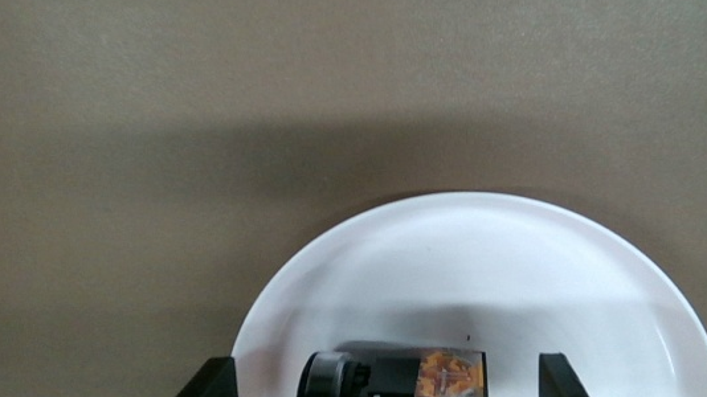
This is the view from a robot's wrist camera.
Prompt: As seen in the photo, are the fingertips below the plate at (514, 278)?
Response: yes

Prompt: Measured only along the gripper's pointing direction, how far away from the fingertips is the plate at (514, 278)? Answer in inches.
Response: 1.2 inches

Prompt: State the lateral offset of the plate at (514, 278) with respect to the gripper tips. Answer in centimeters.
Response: 4.6 centimeters to the right

